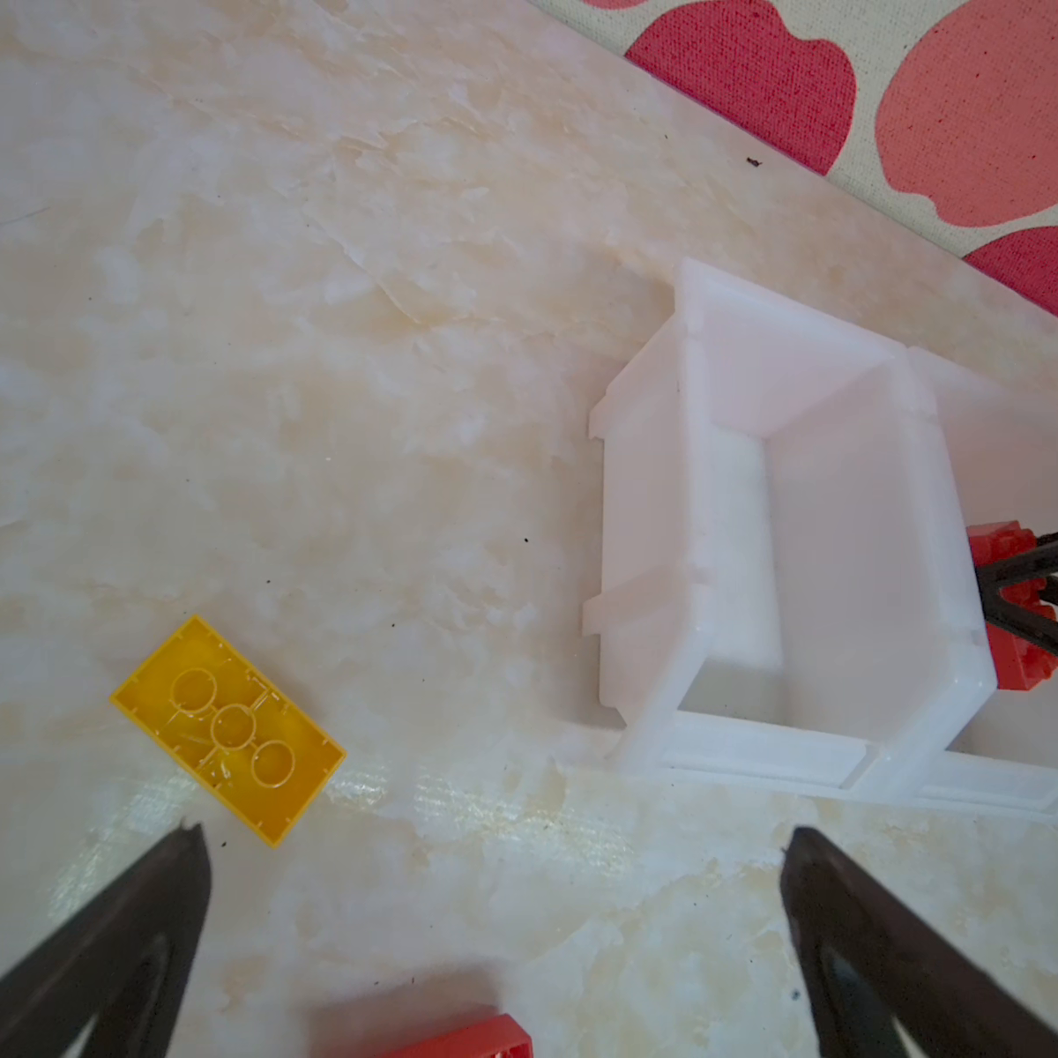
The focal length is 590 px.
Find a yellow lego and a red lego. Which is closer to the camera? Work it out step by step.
Yellow lego: at (215, 714), depth ≈ 18.2 cm
Red lego: at (1026, 663), depth ≈ 25.2 cm
Comparison: 18.2 < 25.2
Closer: yellow lego
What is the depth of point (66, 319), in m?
0.224
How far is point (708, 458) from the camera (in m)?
0.207
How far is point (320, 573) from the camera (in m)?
0.227
